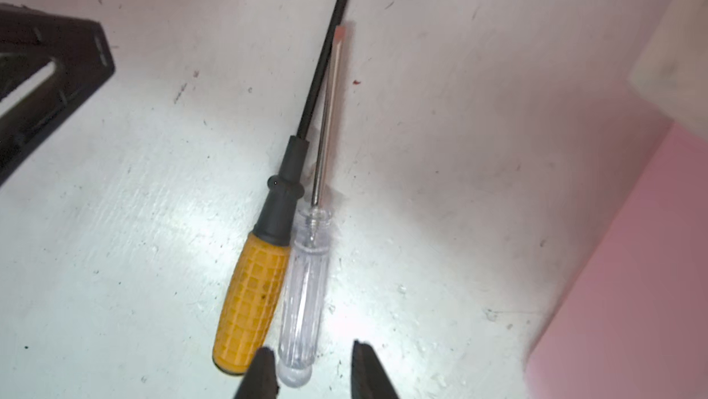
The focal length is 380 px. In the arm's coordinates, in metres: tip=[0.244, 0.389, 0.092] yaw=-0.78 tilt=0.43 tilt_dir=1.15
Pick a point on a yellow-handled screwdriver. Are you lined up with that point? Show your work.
Yellow-handled screwdriver: pixel (252, 298)
Where the gripper would land: (330, 263)
Error right in the picture ~ -0.030 m
Error up in the picture ~ -0.010 m
Picture right, in the arm's axes = (cos(yaw), sin(yaw)) = (cos(-0.78), sin(-0.78)) = (0.711, -0.703)
Picture up, in the arm's axes = (-sin(yaw), cos(yaw)) = (0.703, 0.711)
Move = error right * picture right + error up * picture up = -0.030 * (0.711, -0.703) + (-0.010) * (0.703, 0.711) = (-0.028, 0.014) m
Target = tip + move = (0.244, 0.389) + (-0.028, 0.014) = (0.216, 0.403) m
Length of the move = sqrt((-0.028)**2 + 0.014**2) = 0.031 m
Lined up (within 0.02 m)? 0.031 >= 0.02, so no
